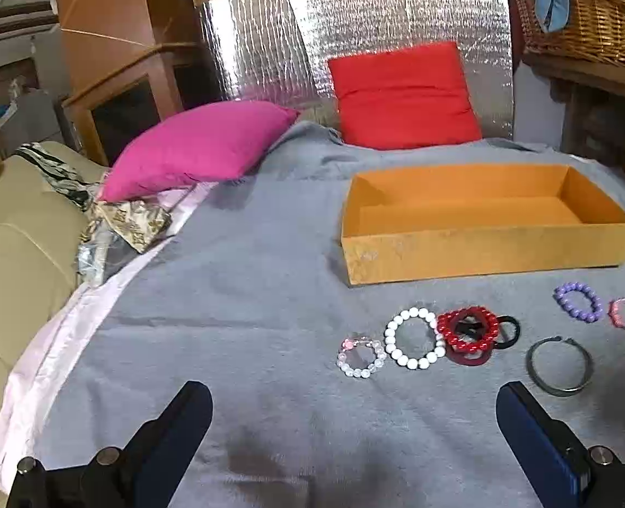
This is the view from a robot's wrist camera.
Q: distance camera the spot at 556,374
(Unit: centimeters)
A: Estimated at 21.6 centimeters.
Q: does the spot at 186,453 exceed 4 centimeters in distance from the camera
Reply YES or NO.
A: YES
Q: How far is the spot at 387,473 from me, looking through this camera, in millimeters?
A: The spot at 387,473 sits about 200 millimeters away.
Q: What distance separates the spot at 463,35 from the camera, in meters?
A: Estimated at 0.836 meters.
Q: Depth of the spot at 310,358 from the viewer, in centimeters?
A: 30.8 centimeters, roughly.
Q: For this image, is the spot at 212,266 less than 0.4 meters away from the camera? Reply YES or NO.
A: NO
